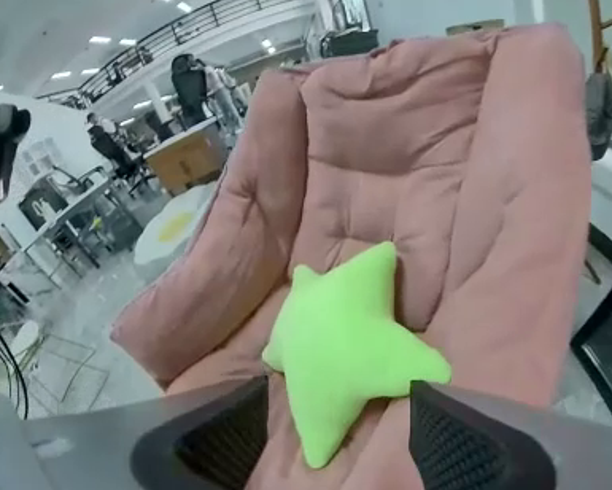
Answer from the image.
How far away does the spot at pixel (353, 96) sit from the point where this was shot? It's roughly 39.5 cm from the lens.
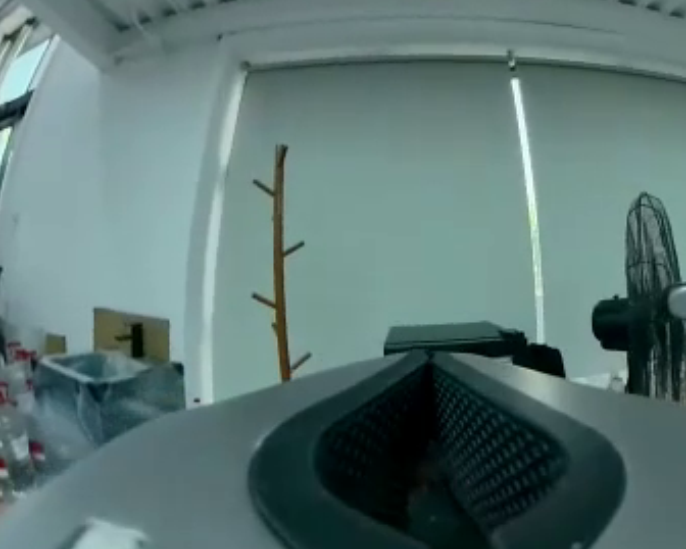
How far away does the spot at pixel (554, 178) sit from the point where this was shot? It's roughly 135.7 cm from the lens.
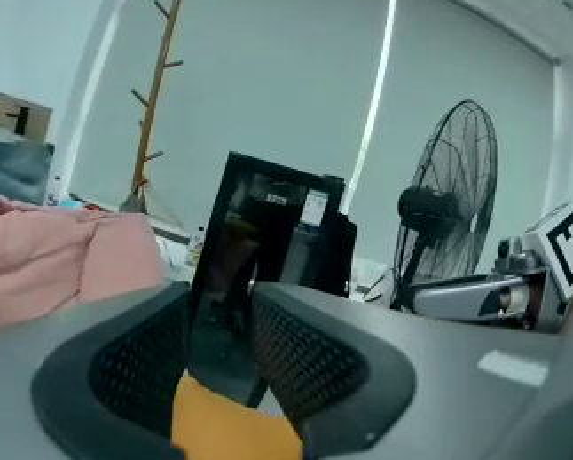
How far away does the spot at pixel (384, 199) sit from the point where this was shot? It's roughly 171.8 cm from the lens.
